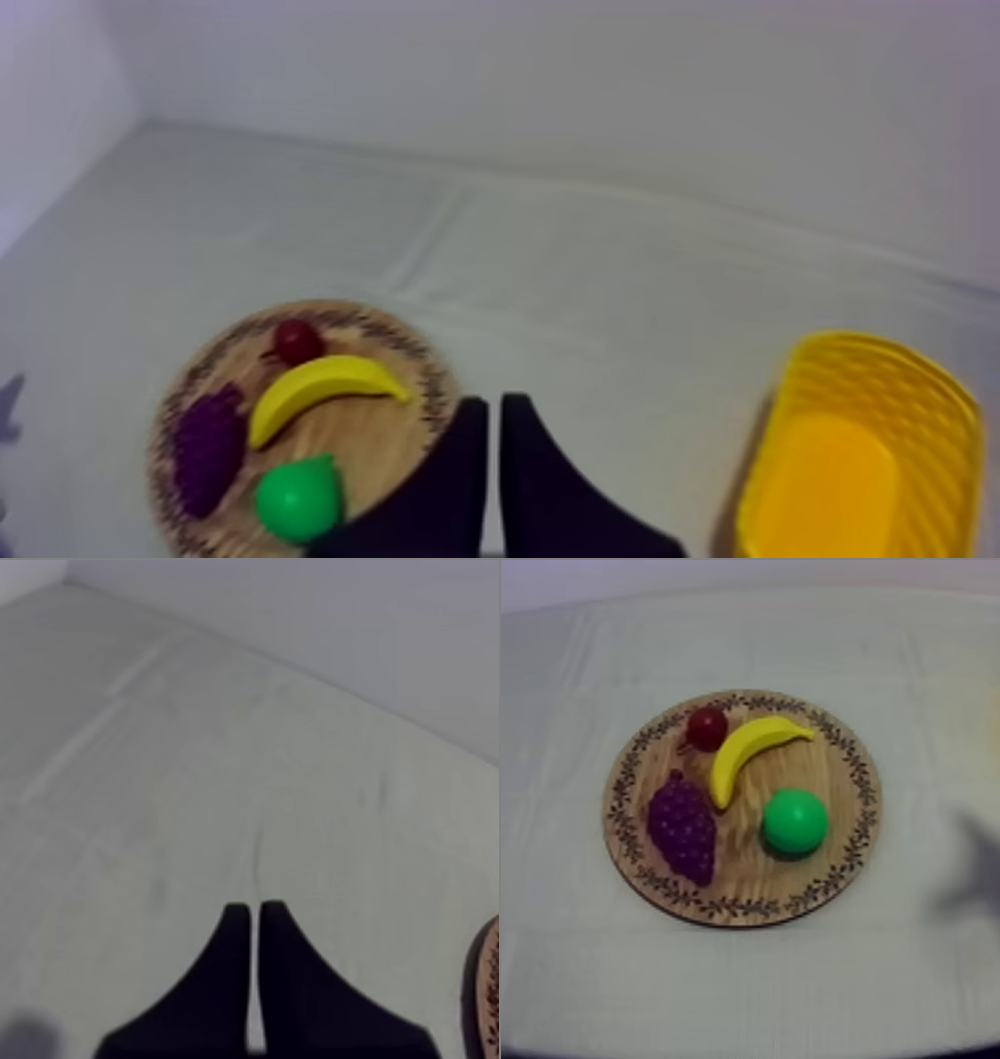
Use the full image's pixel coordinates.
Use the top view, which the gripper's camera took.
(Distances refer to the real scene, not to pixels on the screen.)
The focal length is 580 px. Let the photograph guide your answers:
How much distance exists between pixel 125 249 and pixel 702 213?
2.314 feet

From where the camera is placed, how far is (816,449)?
41.9 centimetres

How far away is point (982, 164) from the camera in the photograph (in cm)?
44.1

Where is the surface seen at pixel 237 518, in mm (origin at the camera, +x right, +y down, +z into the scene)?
(-228, 193, 403)

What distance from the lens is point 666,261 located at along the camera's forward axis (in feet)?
1.854

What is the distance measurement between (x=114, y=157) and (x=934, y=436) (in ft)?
3.634

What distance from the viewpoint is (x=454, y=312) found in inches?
20.98

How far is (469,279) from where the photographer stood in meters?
0.557

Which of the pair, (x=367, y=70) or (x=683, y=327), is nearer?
(x=683, y=327)

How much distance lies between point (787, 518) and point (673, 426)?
4.85 inches

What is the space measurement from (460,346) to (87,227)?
59.3 centimetres

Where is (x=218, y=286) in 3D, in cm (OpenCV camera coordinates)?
(-32.1, 0.6, 56.6)

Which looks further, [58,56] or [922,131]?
[58,56]

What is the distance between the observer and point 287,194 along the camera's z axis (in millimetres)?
653

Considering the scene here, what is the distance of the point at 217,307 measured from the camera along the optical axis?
0.548 metres

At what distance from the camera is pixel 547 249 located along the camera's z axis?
1.896 feet

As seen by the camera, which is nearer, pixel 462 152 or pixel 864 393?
pixel 864 393
